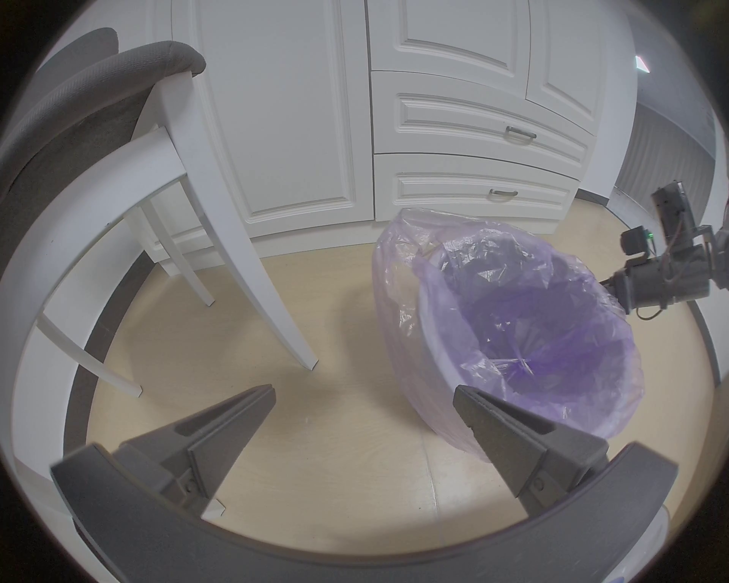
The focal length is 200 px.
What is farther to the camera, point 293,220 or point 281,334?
point 293,220

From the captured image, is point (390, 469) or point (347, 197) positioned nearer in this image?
point (390, 469)

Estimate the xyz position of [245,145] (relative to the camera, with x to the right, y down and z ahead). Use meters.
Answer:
(-0.264, -0.325, 0.333)

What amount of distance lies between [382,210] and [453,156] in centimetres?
23.4

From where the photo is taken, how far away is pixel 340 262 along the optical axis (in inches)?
21.75

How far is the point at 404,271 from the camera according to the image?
162 mm

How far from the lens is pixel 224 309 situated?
0.455m

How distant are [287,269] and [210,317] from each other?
253mm

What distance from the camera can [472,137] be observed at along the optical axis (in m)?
0.365

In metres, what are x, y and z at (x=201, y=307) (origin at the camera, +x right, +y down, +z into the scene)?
(-0.465, 0.044, 0.463)

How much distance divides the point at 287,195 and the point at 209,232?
0.376m

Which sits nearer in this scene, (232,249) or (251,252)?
(232,249)

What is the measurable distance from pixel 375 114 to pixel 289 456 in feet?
2.177

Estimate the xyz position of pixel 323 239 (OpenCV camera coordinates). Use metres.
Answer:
(-0.119, -0.156, 0.568)

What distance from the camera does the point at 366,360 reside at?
361mm

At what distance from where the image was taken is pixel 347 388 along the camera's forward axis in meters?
0.326

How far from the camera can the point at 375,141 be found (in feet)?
1.220

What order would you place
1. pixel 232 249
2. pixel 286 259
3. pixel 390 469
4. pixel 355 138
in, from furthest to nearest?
pixel 286 259, pixel 355 138, pixel 390 469, pixel 232 249

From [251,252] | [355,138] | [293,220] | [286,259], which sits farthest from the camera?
[286,259]

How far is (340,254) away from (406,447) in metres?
0.498

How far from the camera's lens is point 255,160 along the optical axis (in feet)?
1.194

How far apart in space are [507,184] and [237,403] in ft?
2.387

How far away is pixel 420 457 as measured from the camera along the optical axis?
24.5 cm
